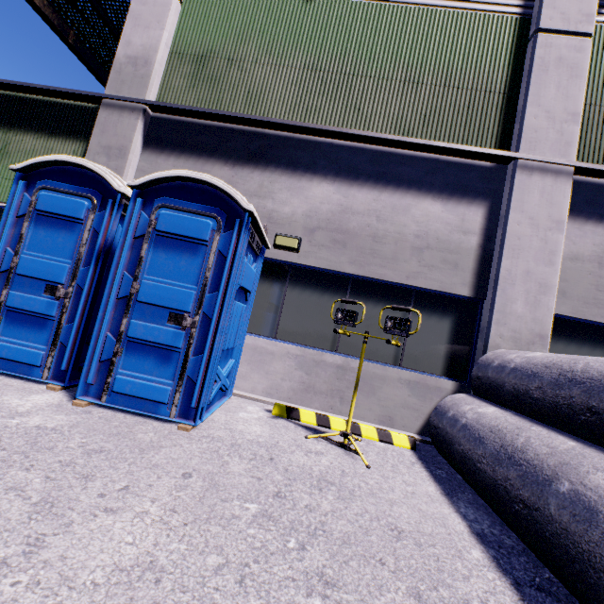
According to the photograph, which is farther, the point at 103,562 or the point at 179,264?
the point at 179,264

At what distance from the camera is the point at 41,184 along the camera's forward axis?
13.3 ft

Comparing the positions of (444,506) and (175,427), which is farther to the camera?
(175,427)

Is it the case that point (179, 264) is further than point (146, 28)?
No

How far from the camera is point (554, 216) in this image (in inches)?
201

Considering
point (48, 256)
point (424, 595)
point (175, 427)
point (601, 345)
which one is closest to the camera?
point (424, 595)

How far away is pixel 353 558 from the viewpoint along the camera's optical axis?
1.96 m

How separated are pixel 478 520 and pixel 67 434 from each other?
3.84 meters

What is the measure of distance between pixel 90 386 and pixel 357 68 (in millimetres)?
7044

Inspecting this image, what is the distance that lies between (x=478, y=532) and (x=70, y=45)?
1317 centimetres

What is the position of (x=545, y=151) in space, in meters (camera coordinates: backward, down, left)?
(-5.24, -2.61, -4.22)

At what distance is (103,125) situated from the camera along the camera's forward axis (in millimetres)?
6039

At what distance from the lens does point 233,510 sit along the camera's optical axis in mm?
2178

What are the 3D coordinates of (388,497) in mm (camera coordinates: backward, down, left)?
(-2852, 1849, -815)

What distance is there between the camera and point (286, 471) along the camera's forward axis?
2934mm

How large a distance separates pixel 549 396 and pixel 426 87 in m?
5.74

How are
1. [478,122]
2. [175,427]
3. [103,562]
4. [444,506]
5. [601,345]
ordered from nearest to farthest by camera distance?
[103,562]
[444,506]
[175,427]
[601,345]
[478,122]

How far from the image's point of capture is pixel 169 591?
4.81 ft

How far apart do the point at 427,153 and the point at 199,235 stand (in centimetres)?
455

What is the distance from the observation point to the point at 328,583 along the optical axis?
172 cm

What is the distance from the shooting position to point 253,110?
603 cm

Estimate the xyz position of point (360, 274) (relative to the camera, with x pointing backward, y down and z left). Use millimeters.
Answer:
(-5488, -506, -1072)

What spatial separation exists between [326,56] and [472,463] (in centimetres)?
732
